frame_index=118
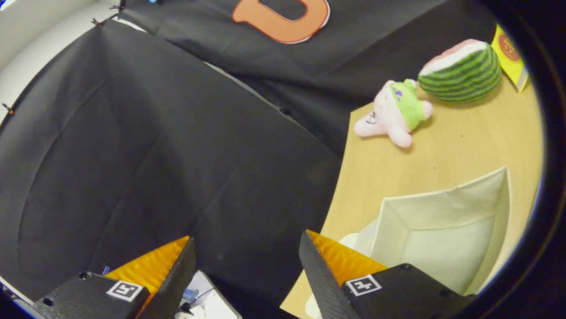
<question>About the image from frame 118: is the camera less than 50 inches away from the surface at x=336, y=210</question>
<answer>yes</answer>
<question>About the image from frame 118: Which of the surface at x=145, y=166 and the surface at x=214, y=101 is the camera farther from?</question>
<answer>Between the surface at x=145, y=166 and the surface at x=214, y=101, the greater distance from the camera belongs to the surface at x=214, y=101.</answer>
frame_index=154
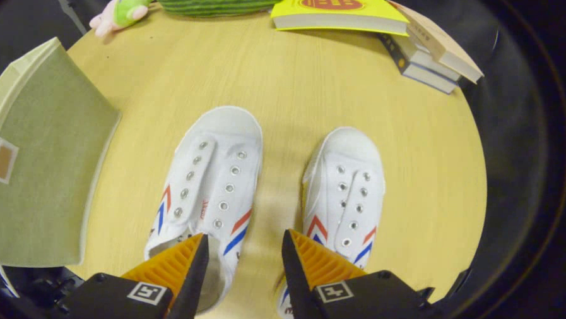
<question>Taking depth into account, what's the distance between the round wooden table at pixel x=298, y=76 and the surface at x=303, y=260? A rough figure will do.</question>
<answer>The Euclidean distance from the round wooden table at pixel x=298, y=76 to the surface at x=303, y=260 measures 11 inches.</answer>
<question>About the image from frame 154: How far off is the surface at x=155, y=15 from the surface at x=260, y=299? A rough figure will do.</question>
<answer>The straight-line distance between the surface at x=260, y=299 and the surface at x=155, y=15 is 29 inches.</answer>
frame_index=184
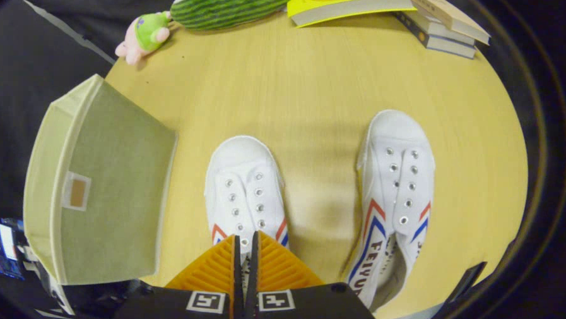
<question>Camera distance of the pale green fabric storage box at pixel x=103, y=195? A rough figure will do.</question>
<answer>The camera is separated from the pale green fabric storage box at pixel x=103, y=195 by 6 inches.</answer>
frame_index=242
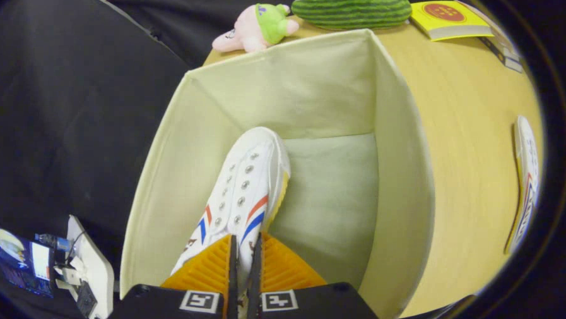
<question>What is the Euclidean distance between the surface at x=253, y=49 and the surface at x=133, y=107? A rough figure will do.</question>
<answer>The Euclidean distance from the surface at x=253, y=49 to the surface at x=133, y=107 measures 24 inches.</answer>
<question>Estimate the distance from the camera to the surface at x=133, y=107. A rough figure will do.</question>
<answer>Relative to the camera, the surface at x=133, y=107 sits at a depth of 25 inches.</answer>
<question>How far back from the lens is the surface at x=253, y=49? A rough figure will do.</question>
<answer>The surface at x=253, y=49 lies at roughly 15 inches from the camera.</answer>
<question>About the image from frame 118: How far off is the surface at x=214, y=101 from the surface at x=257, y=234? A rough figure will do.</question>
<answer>The Euclidean distance from the surface at x=257, y=234 to the surface at x=214, y=101 measures 27 inches.</answer>
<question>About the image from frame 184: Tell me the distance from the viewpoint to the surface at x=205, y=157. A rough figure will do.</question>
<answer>In camera coordinates, the surface at x=205, y=157 has a depth of 11 inches.</answer>
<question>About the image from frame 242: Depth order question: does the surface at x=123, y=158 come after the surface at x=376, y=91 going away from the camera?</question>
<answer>yes</answer>
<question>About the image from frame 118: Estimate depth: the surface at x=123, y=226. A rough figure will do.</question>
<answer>The range from the camera to the surface at x=123, y=226 is 21 inches.</answer>
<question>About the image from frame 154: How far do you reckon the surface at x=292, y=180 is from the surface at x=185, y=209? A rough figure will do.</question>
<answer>The straight-line distance between the surface at x=292, y=180 and the surface at x=185, y=209 is 5 inches.</answer>
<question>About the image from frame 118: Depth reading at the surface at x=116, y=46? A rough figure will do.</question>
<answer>The camera is separated from the surface at x=116, y=46 by 22 inches.</answer>
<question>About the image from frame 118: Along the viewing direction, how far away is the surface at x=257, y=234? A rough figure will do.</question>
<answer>The surface at x=257, y=234 appears at a camera distance of 33 inches.</answer>
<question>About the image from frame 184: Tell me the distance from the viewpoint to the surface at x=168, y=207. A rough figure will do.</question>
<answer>The distance from the camera to the surface at x=168, y=207 is 10 inches.</answer>
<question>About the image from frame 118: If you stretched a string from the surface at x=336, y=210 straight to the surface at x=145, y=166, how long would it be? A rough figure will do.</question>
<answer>Measured in 3D, the distance from the surface at x=336, y=210 to the surface at x=145, y=166 is 27 inches.</answer>
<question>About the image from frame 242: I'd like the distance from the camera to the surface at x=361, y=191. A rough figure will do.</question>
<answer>The range from the camera to the surface at x=361, y=191 is 9 inches.</answer>
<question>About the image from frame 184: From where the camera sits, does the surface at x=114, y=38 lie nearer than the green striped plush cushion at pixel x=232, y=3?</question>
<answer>no</answer>
